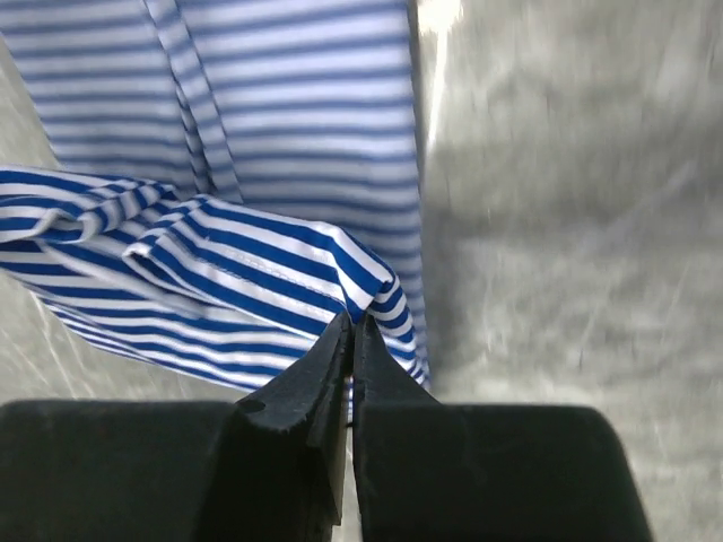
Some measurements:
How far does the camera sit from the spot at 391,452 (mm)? Roughly 31 millimeters.
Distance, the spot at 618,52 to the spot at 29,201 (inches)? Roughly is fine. Roughly 8 inches.
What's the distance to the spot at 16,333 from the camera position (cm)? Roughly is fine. Roughly 36 centimeters.
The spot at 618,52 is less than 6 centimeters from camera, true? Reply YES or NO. NO.
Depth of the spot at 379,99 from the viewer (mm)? Roughly 157 millimeters.
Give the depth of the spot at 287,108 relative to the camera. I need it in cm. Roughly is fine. Roughly 17 centimeters.
